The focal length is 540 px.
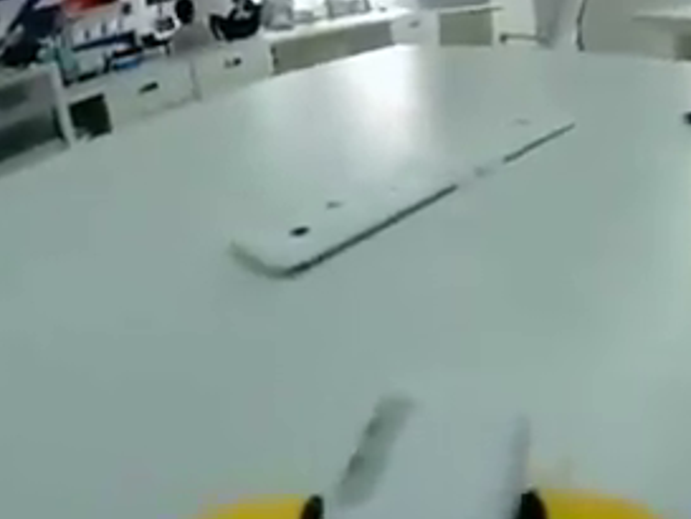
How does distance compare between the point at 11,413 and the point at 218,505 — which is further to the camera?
the point at 11,413

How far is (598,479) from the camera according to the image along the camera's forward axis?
12.2 cm

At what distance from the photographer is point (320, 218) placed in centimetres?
30.3

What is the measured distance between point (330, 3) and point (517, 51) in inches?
146.90

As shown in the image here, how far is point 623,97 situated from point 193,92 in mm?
1945

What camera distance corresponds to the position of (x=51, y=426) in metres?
0.179

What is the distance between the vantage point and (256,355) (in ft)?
0.660

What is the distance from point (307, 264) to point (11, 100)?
6.155 ft

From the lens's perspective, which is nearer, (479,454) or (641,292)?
(479,454)

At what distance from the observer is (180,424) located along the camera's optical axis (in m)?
0.172

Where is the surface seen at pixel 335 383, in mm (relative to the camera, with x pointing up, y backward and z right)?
(-42, -179, -4)

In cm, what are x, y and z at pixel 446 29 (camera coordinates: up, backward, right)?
(158.7, -339.6, 66.6)

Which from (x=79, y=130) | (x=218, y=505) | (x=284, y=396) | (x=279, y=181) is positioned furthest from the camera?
(x=79, y=130)

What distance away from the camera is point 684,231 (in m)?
0.223

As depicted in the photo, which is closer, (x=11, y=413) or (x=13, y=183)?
(x=11, y=413)

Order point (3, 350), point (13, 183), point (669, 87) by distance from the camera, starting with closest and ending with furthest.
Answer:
point (3, 350)
point (669, 87)
point (13, 183)

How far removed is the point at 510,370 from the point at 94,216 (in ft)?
1.121

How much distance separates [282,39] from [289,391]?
2.652 metres

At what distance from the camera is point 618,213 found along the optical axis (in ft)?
0.825

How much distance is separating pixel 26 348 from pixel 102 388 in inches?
2.87

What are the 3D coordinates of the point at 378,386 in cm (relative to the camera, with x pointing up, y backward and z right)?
(-4.2, -17.4, 1.0)

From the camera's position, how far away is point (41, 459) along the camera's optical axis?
16.3 centimetres

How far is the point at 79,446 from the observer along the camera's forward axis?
0.549 feet
